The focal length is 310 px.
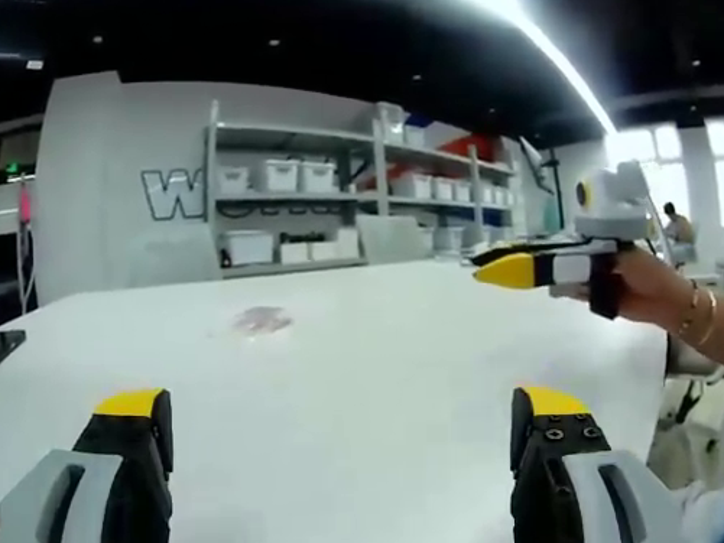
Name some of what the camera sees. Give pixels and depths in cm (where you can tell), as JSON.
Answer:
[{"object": "small clear resealable bag", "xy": [262, 322]}, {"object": "white table", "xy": [392, 392], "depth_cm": 23.6}]

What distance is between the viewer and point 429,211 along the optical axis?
3749mm

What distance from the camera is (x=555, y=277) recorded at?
213mm

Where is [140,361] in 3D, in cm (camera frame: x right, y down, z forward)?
(-24.9, 10.7, 27.3)

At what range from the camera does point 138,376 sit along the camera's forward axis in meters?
0.236

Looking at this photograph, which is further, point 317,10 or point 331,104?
point 331,104

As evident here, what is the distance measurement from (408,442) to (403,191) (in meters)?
3.232

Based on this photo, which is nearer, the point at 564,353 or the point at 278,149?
the point at 564,353

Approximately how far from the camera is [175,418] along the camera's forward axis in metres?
0.178

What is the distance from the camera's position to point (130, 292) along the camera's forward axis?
81.2cm

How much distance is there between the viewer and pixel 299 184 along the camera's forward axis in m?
2.416

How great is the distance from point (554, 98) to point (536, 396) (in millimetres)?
4882

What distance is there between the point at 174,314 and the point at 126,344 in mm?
208

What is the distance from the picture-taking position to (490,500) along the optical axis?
10.6cm

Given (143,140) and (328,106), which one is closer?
(143,140)

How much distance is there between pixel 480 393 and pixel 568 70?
11.954 feet

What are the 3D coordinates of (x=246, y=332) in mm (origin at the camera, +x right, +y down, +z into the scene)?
(-162, 88, 406)

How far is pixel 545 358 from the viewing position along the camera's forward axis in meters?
0.259
